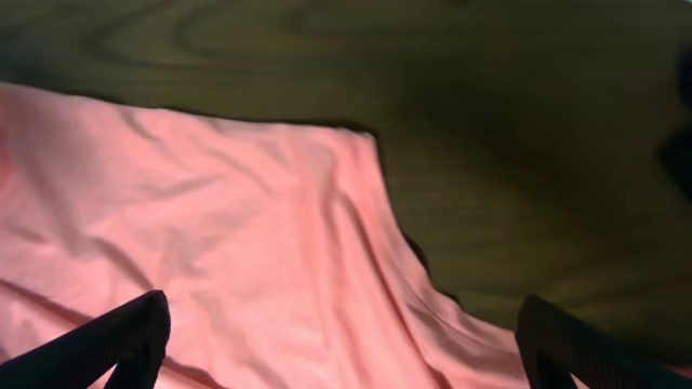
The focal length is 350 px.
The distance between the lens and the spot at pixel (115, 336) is 7.4 cm.
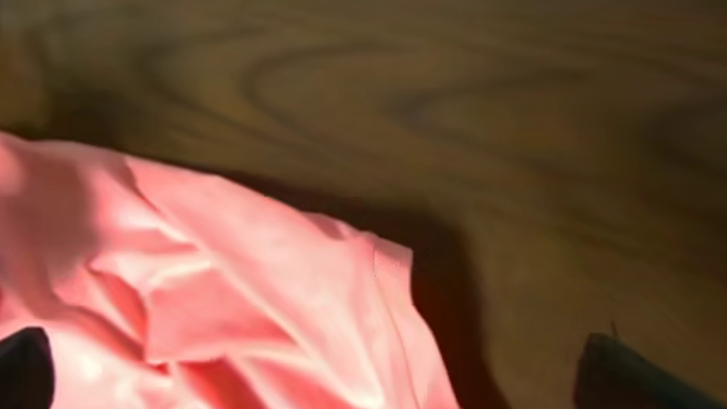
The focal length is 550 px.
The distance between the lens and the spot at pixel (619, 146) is 30.0 cm.
